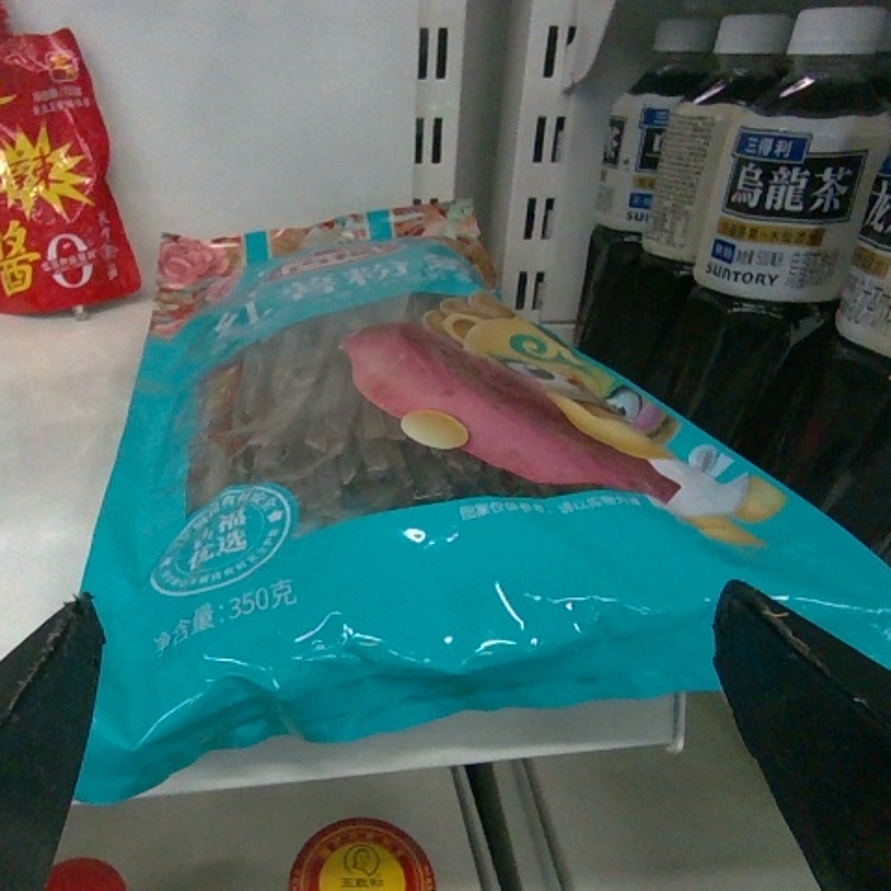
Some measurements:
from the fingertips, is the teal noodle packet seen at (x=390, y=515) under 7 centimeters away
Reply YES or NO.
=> NO
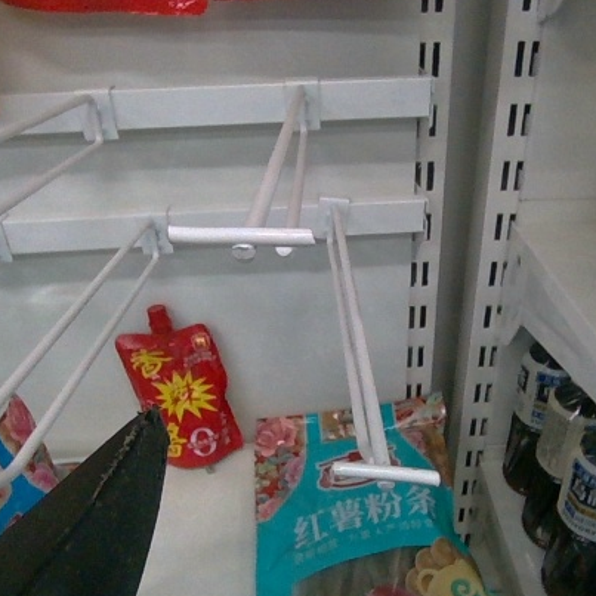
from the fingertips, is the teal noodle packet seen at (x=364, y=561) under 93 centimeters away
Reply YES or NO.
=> YES
